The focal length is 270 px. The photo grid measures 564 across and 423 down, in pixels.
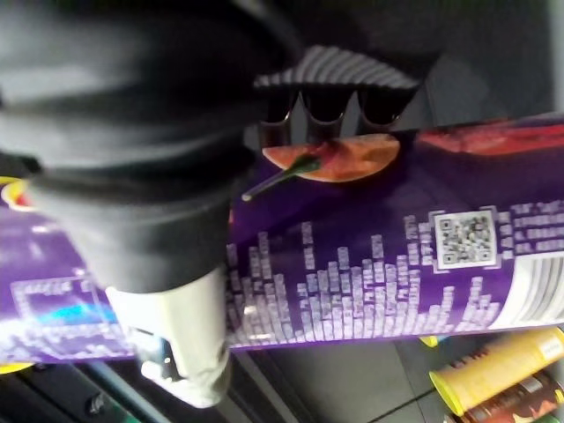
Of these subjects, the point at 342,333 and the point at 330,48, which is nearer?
the point at 330,48

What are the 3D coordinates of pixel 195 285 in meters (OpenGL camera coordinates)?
(-0.019, -0.015, -0.063)

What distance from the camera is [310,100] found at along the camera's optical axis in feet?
0.346

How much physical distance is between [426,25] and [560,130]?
5.9 centimetres

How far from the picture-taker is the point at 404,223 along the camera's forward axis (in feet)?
0.257

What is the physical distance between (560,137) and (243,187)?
10.1 centimetres

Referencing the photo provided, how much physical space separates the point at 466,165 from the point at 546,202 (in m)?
0.025

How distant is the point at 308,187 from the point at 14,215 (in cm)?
9.0

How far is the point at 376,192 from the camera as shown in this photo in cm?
8.0

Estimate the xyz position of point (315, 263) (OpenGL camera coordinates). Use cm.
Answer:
(1.2, -1.3, -7.9)

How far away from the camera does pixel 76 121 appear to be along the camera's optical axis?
42 mm

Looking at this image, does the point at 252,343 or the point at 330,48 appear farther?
the point at 252,343

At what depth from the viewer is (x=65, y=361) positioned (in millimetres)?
95

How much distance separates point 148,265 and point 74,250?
1.62 inches

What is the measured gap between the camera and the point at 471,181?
79 mm

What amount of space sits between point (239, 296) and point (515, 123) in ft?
0.348

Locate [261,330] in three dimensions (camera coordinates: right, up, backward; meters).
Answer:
(-0.004, -0.036, -0.087)

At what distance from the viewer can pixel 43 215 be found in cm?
8.0

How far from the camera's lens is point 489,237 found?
0.078 m

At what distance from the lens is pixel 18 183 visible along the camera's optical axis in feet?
0.269
